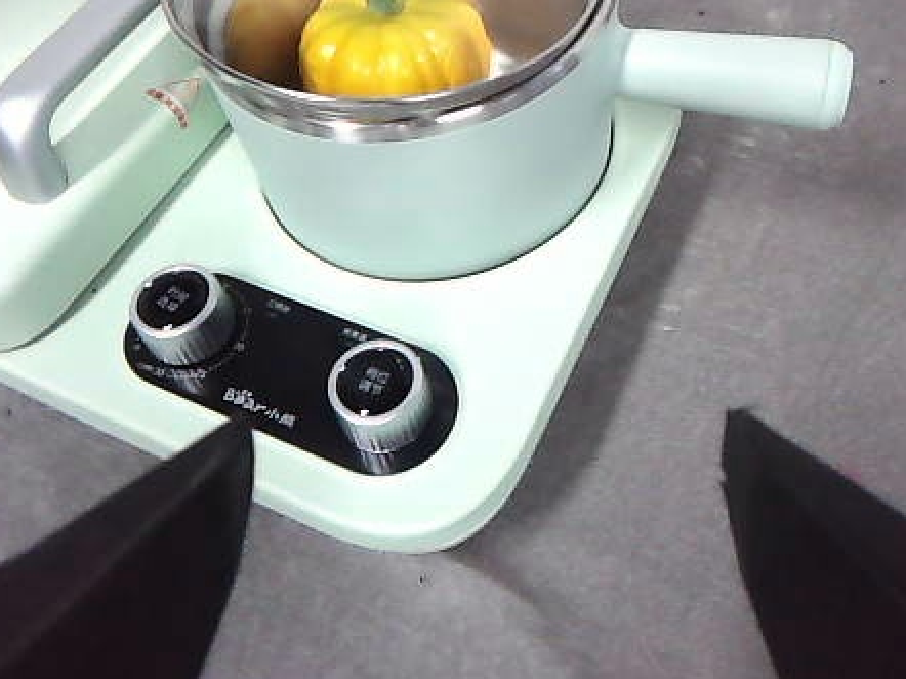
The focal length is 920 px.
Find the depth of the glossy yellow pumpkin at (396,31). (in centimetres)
36.9
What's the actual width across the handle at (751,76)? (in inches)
1.1
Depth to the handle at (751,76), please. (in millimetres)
319
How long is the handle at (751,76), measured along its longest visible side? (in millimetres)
76
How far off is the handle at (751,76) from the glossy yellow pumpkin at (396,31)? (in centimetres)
13.9
